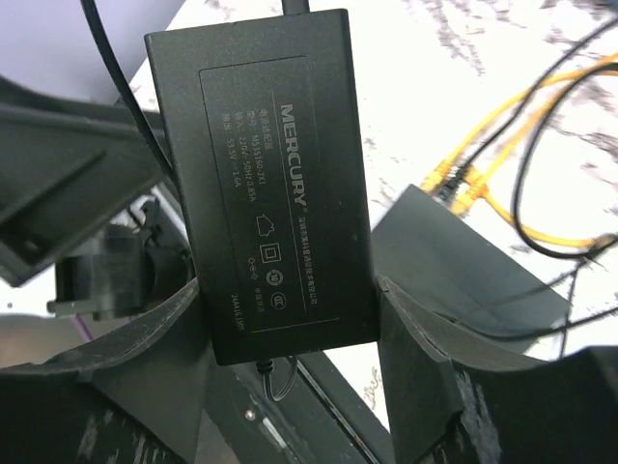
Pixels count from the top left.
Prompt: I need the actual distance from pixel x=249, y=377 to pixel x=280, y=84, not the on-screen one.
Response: roughly 37.4 centimeters

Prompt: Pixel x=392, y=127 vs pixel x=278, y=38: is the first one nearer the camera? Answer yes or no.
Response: no

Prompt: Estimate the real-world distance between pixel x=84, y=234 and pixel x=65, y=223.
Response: roughly 0.8 centimeters

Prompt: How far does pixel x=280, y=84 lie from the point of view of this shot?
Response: roughly 10.8 centimeters

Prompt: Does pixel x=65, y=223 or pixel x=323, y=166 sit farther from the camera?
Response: pixel x=65, y=223

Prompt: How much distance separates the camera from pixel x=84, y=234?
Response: roughly 15.3 centimeters

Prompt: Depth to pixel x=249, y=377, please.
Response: roughly 41.8 centimeters

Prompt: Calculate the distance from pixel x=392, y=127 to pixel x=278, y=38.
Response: roughly 28.2 centimeters

